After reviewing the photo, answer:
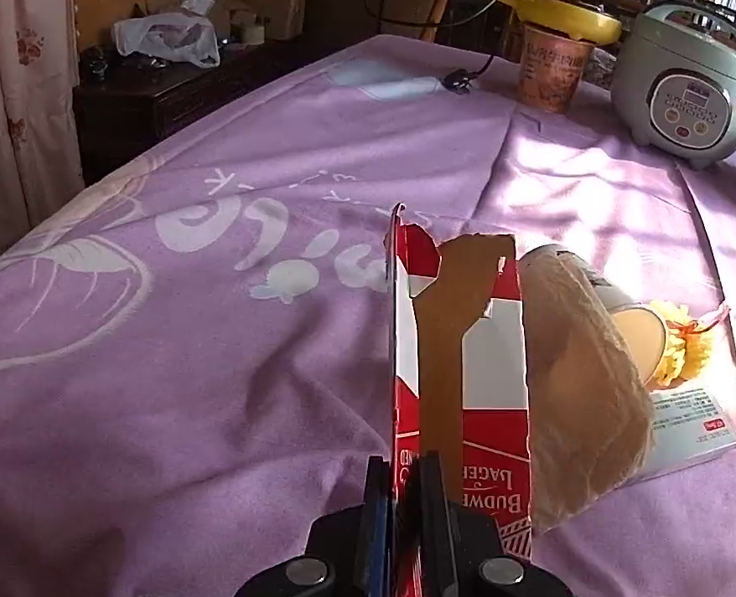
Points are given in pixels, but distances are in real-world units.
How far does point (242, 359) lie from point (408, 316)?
5.89 inches

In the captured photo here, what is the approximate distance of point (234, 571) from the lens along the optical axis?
168 mm

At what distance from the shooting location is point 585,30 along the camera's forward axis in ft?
1.85

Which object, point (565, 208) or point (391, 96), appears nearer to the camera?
point (565, 208)

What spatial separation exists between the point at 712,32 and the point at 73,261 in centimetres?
78.9

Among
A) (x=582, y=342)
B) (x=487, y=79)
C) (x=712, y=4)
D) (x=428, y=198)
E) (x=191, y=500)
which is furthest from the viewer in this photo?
(x=712, y=4)

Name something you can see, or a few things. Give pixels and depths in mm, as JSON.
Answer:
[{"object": "torn red beer carton", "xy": [464, 408], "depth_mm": 133}, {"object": "purple tablecloth", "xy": [154, 374], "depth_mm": 252}]

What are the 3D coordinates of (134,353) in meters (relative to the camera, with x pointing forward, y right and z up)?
(0.261, -0.128, -0.028)

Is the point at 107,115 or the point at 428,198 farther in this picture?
the point at 107,115

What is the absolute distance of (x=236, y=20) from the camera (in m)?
2.00

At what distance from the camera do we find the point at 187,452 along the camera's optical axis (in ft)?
0.70

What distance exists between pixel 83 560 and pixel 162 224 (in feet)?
0.74

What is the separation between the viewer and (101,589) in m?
0.15

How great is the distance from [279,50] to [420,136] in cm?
190.7

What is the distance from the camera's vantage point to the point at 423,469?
106mm

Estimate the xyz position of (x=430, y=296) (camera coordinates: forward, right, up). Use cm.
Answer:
(14.9, 1.8, 0.1)

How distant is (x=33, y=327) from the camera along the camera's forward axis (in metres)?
0.26

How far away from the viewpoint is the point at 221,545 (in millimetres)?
174
